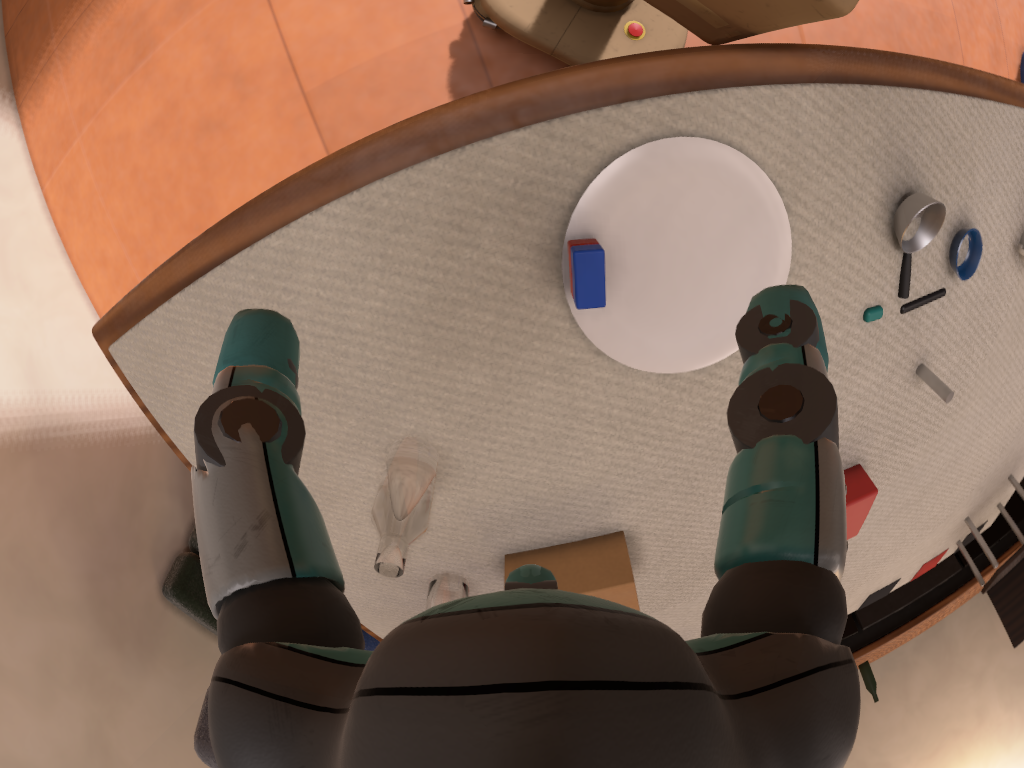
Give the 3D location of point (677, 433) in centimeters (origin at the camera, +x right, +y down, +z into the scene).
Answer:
(23.4, 7.0, 56.1)

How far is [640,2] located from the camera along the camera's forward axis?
0.604m

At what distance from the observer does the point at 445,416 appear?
54.0 cm

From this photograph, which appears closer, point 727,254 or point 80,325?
point 727,254

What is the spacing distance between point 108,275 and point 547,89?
1920mm

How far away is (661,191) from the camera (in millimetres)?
378

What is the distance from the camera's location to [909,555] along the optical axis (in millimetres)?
948

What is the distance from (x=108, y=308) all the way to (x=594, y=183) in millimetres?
2056

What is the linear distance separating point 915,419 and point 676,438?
57.5 cm

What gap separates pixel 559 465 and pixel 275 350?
1.748 ft

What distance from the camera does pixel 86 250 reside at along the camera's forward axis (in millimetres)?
1068

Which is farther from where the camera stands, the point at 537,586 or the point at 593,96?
the point at 593,96

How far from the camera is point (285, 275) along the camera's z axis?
424mm

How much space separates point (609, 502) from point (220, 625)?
0.647 metres

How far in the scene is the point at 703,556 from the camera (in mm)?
758

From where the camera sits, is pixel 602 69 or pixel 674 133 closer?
pixel 602 69

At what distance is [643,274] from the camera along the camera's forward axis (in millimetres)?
431

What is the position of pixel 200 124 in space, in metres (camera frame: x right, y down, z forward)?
(-0.993, -0.827, 0.898)

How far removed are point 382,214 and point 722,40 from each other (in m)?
0.466

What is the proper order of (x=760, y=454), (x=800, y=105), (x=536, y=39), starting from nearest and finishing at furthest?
(x=760, y=454) < (x=800, y=105) < (x=536, y=39)

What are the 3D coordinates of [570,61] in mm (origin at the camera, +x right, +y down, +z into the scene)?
(127, -698, 719)

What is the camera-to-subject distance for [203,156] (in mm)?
961

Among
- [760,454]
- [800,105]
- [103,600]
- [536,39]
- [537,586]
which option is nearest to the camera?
[760,454]
